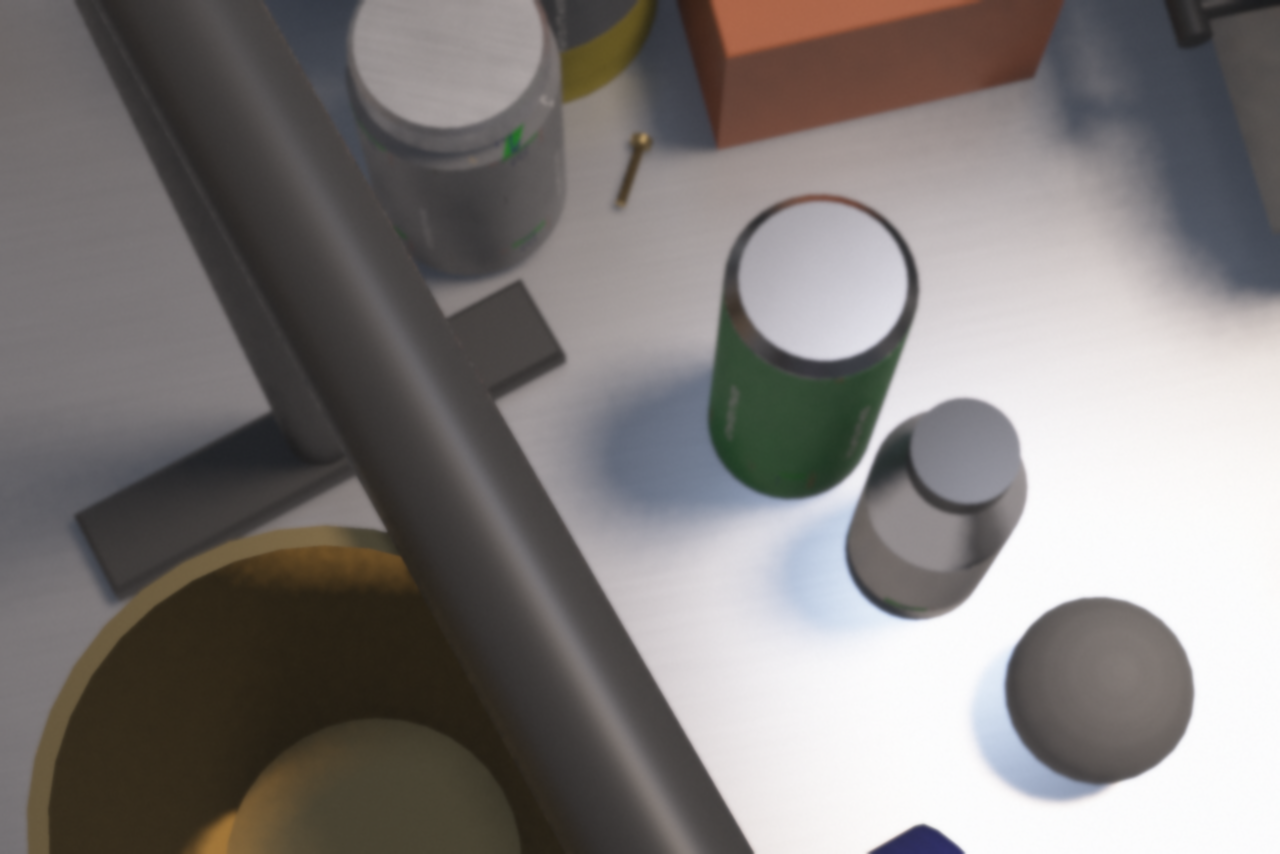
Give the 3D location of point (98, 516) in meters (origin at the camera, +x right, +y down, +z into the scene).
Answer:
(-0.169, 0.028, 0.743)

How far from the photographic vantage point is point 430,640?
1.215 feet

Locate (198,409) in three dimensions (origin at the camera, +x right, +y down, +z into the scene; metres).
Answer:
(-0.142, -0.006, 0.766)

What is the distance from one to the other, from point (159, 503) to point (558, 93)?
0.18 meters

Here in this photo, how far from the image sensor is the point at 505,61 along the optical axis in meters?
0.68

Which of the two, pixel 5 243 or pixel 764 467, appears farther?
pixel 5 243

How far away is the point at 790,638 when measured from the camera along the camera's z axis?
0.75 metres

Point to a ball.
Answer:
(1100, 689)

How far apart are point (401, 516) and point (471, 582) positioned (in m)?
0.01

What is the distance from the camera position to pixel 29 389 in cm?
76.7

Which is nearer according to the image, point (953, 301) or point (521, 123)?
point (521, 123)

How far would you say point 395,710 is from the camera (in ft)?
1.34

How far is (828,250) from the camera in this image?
0.64 metres

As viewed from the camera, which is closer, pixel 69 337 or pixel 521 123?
pixel 521 123

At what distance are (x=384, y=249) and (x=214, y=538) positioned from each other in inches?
16.56

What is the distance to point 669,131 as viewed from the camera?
79.5cm

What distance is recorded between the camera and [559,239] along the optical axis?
0.78m

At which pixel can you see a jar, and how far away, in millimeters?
(460, 126), 671 millimeters

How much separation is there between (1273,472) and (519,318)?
0.808 ft
